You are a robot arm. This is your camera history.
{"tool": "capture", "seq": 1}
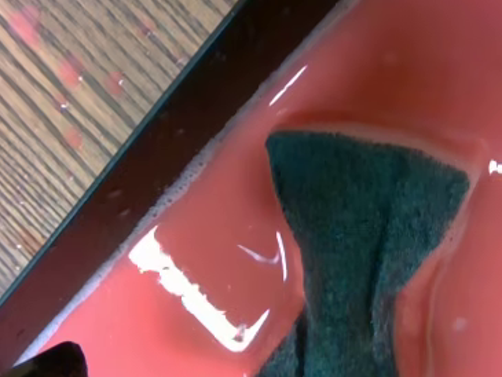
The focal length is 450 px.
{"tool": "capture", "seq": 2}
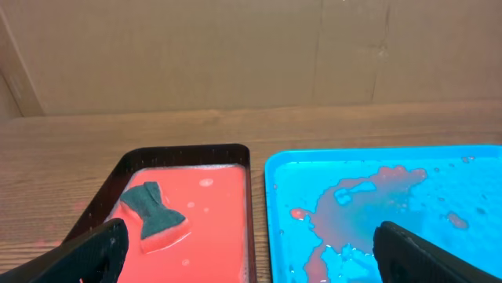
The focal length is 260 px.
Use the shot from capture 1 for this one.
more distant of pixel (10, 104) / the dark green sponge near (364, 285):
pixel (10, 104)
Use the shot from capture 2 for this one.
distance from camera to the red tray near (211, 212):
12.7 inches
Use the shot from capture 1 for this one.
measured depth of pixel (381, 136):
4.8 inches
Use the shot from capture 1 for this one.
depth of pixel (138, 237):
6.0 inches
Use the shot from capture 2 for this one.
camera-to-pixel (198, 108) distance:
24.6 inches
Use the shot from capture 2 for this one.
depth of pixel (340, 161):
16.2 inches
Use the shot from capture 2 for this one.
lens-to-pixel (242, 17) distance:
20.9 inches
